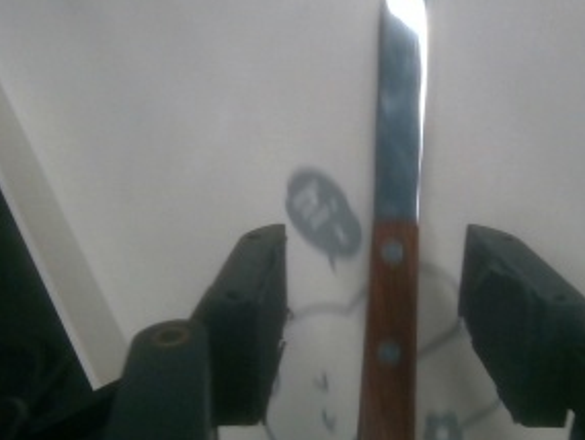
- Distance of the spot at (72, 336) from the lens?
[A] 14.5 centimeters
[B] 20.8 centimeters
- A
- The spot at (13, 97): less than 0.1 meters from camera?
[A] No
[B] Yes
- A
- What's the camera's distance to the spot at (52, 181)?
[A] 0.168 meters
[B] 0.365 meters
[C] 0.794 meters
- A
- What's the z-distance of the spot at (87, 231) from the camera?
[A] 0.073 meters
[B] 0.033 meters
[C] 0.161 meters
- C
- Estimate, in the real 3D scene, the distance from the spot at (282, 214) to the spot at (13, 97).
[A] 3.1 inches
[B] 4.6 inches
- B
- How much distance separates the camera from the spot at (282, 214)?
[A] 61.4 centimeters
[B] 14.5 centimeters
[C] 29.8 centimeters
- B
